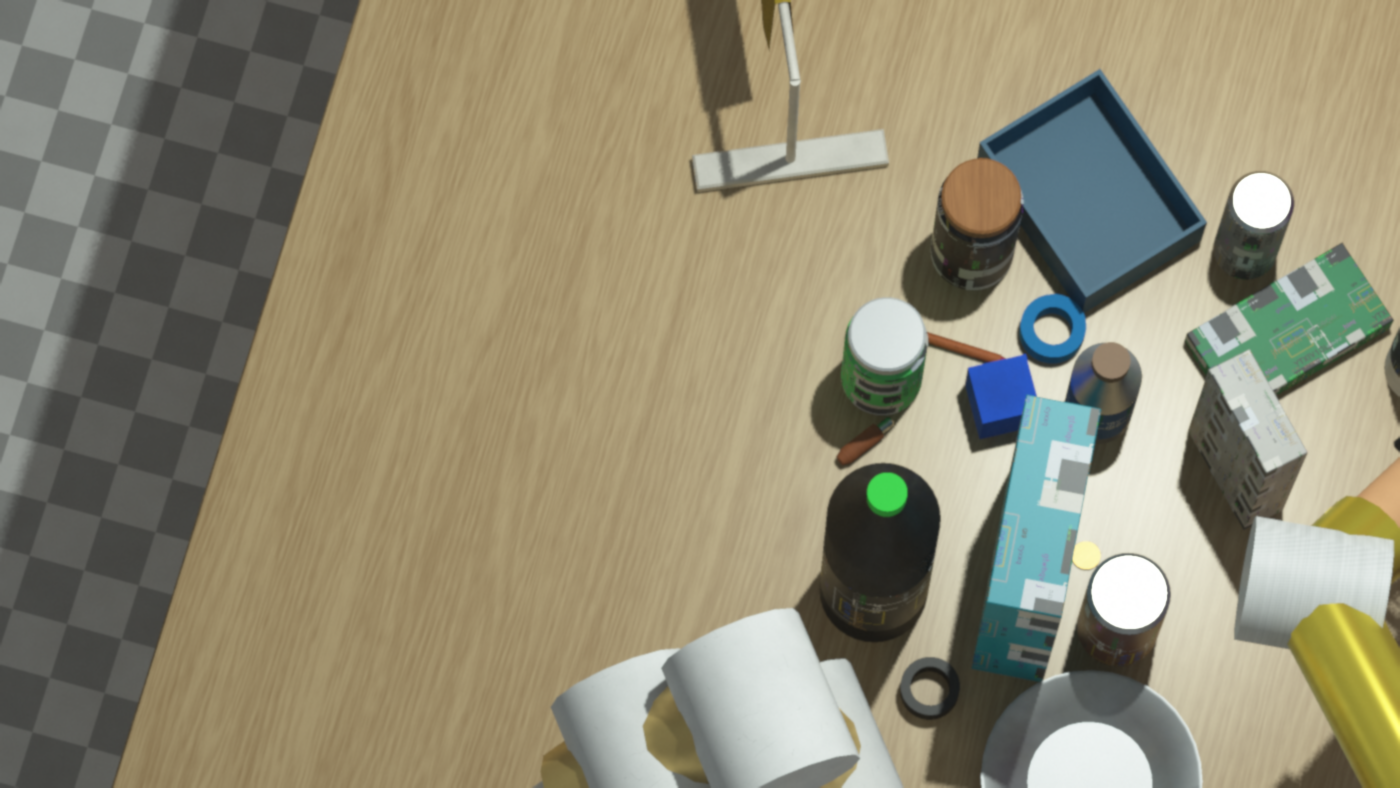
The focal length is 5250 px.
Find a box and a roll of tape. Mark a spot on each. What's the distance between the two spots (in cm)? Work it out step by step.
Box: at (1296, 321), depth ~ 428.3 cm
Roll of tape: at (929, 667), depth ~ 421.4 cm
Gap in the image plane ~ 41.1 cm
Depth gap = 428.3 - 421.4 = 6.9 cm
Straight-line distance = sqrt(gap in the image plane**2 + depth gap**2) = sqrt(41.1**2 + 6.9**2) = 41.7 cm
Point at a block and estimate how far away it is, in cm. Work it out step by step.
Location: (999, 394)
Edges: (994, 361), (1010, 431)
Span in the image = sqrt((1010 - 994)**2 + (431 - 361)**2) = 72 px
Actual span ~ 5.9 cm
Distance from the camera = focal length * actual span / span in the image = 5250 * 5.9 / 72 = 430.2 cm
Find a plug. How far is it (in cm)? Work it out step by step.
Location: (864, 441)
Edges: (839, 461), (891, 420)
Span in the image = sqrt((891 - 839)**2 + (461 - 420)**2) = 66 px
Actual span ~ 5.5 cm
Distance from the camera = focal length * actual span / span in the image = 5250 * 5.5 / 66 = 437.5 cm
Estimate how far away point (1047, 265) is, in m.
4.322
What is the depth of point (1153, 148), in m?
4.298
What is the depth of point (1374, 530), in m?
3.870
